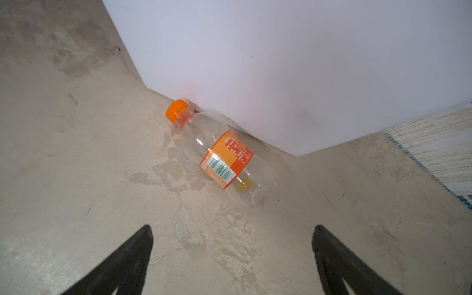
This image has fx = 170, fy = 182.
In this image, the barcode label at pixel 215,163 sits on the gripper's left.
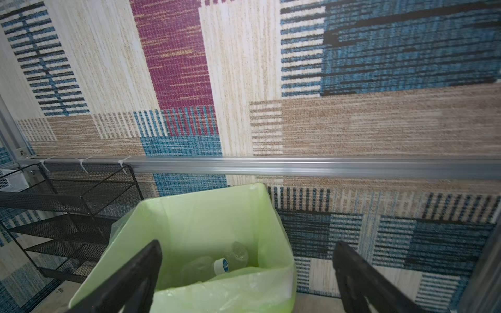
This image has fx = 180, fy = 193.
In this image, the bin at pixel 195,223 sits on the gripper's left.
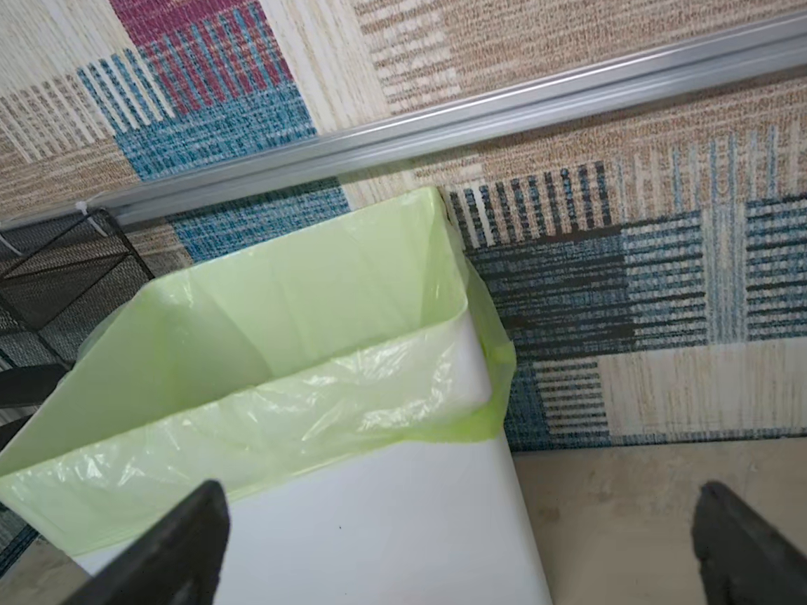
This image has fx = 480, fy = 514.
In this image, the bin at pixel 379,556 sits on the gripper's left.
